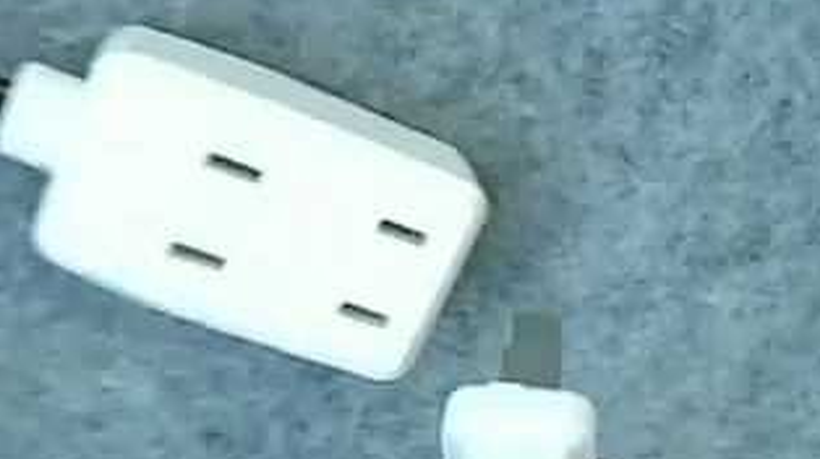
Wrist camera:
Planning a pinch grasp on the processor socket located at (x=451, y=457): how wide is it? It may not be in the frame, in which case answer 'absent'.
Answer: absent
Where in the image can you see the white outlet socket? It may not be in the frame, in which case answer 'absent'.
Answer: (x=259, y=209)
